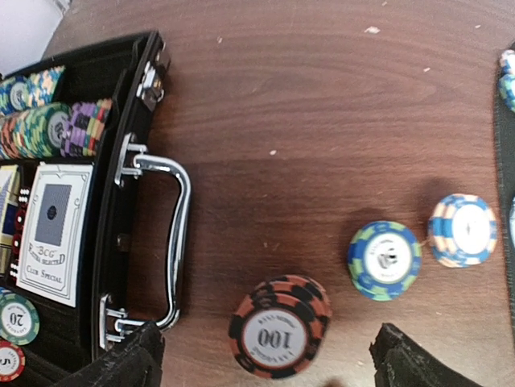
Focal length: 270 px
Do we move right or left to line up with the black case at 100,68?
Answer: Left.
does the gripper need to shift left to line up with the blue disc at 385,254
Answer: No.
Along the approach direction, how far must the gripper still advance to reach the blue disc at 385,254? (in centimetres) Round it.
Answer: Approx. 5 centimetres.
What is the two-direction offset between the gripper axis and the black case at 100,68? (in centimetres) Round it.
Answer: Left 14 centimetres, up 11 centimetres.
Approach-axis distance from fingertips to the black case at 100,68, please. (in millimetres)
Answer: Approx. 140 millimetres.
